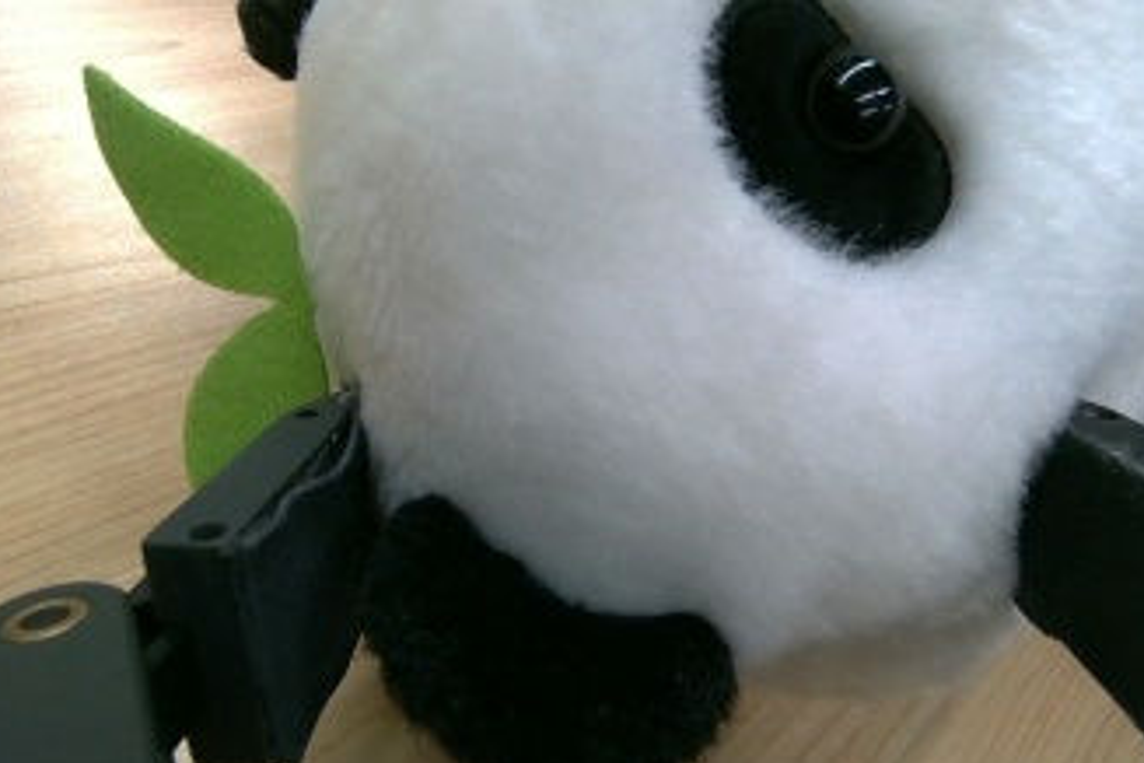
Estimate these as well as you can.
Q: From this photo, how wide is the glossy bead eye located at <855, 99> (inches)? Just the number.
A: 0.4
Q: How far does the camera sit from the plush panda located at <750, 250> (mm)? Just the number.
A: 75
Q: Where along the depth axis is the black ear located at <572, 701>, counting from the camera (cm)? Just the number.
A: 7.8
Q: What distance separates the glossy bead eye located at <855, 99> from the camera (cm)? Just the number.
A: 7.7
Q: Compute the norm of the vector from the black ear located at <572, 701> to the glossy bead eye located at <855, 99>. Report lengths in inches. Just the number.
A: 2.7
